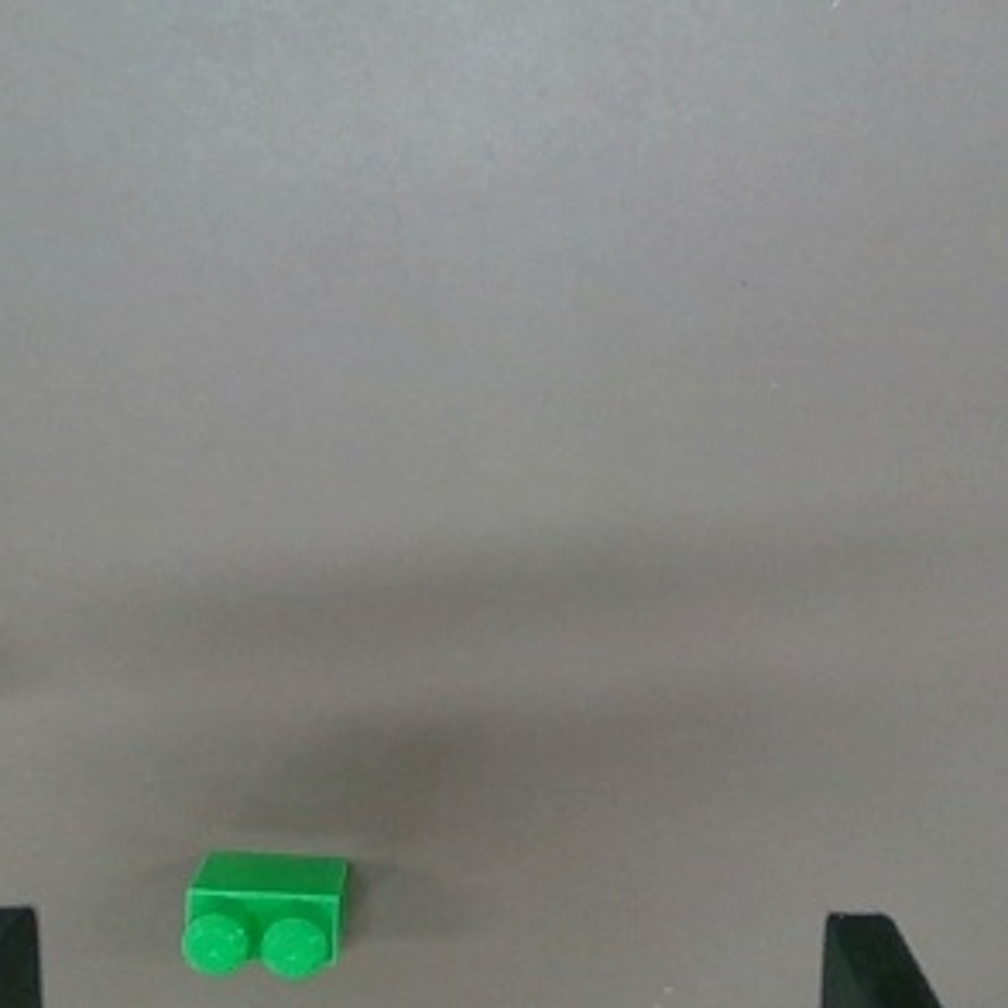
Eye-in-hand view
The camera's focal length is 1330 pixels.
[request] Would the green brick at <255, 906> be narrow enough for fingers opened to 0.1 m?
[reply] Yes
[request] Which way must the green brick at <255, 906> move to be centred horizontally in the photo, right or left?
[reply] Right
